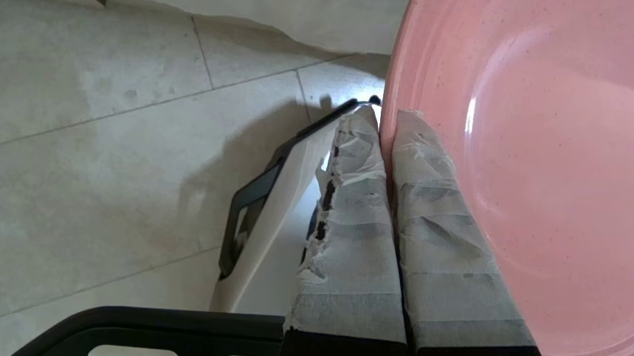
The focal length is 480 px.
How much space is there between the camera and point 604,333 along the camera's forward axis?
0.177 meters

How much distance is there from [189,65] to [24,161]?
377 mm

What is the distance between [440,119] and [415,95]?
1.5cm

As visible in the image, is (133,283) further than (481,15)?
Yes

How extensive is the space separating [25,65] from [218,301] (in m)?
0.594

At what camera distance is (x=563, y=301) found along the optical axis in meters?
0.174

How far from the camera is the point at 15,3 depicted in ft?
3.062

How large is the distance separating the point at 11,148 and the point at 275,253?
0.585m

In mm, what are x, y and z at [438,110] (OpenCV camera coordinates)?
(38, -21, 146)

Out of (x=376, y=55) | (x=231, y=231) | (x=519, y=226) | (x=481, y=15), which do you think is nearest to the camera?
(x=481, y=15)

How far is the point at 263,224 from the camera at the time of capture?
0.854m

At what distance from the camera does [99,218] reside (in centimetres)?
103.4

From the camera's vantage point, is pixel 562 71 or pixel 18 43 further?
pixel 18 43

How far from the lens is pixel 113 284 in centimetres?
107.1

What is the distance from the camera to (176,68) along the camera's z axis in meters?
0.999

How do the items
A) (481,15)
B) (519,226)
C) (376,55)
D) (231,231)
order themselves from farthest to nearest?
(376,55)
(231,231)
(519,226)
(481,15)

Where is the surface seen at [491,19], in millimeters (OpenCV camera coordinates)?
(55, -50, 146)

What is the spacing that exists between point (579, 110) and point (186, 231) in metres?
0.990

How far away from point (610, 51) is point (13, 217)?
1.114 meters

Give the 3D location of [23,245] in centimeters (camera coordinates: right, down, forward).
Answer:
(-59.9, 13.6, 102.1)

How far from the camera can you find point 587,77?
0.528 ft

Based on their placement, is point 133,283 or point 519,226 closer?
point 519,226

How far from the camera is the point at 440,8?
0.435ft
